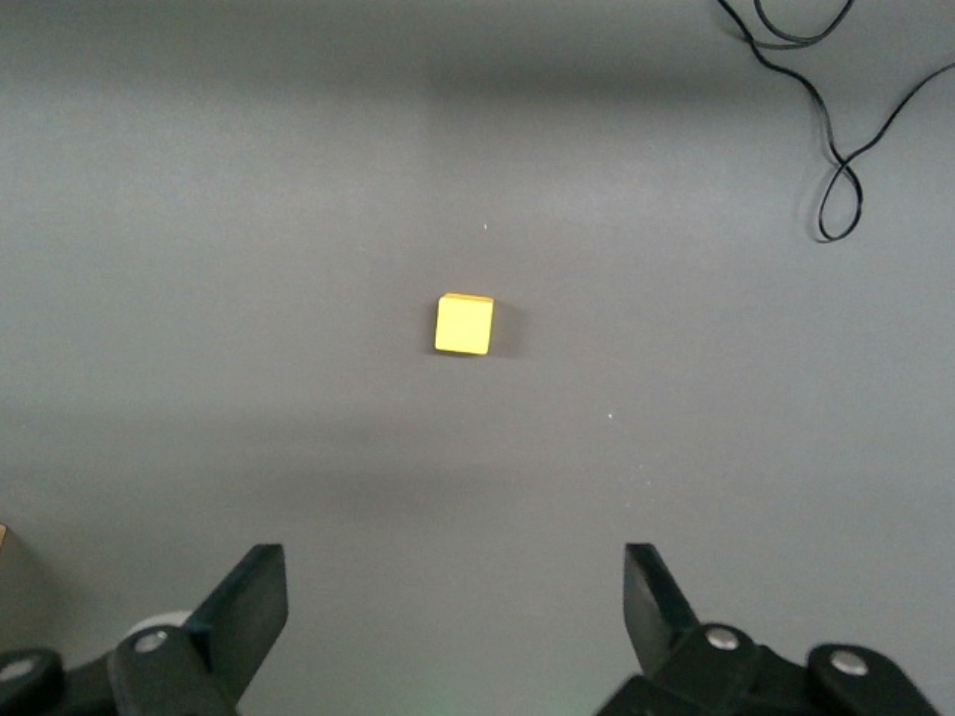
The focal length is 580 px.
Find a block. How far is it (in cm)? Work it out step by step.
Location: (466, 316)
Edges: (461, 353), (466, 296)
Span in the image = √((466 - 461)² + (353 - 296)²) = 57 px
True span ≈ 5.4 cm
Distance from the camera = focal length · true span / span in the image = 580 · 5.4 / 57 = 54.9 cm
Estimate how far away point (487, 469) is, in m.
0.622
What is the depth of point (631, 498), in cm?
62.1
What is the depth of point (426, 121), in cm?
56.6
